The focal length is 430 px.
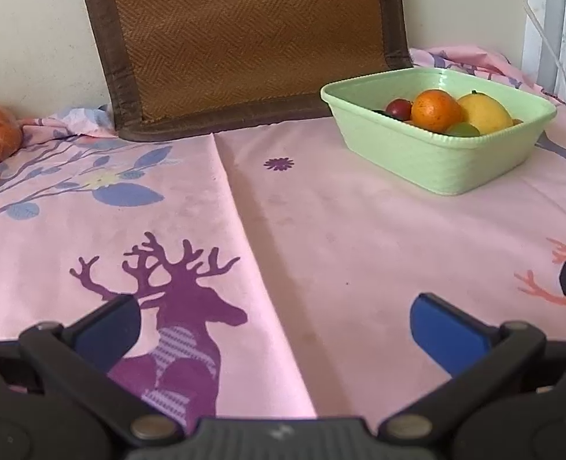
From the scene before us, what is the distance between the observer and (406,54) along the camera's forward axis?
54.2cm

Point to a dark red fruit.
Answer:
[397, 107]

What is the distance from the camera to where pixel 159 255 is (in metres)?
0.275

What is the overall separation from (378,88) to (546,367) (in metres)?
0.380

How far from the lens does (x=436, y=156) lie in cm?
28.5

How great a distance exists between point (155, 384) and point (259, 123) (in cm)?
33.9

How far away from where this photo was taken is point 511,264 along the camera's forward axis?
0.244 m

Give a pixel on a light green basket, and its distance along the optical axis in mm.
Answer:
[472, 170], 291 mm

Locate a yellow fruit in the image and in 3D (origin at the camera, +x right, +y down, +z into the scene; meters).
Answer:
(486,112), at (0.160, -0.090, 0.303)

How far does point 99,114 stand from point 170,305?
1.141 ft

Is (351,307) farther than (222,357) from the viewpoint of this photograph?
Yes

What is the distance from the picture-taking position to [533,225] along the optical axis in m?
0.273

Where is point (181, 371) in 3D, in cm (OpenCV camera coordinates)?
(-4.9, 7.0, 19.9)

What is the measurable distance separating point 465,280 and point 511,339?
16.1cm

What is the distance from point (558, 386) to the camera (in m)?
0.063

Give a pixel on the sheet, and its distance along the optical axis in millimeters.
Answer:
(328,238), 279 millimeters

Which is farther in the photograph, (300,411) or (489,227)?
(489,227)

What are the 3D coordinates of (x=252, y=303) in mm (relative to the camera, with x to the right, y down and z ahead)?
(-16, 40, 233)

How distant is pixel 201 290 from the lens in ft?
0.805

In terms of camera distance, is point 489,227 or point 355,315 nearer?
point 355,315

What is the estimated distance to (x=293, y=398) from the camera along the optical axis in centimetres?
18.1
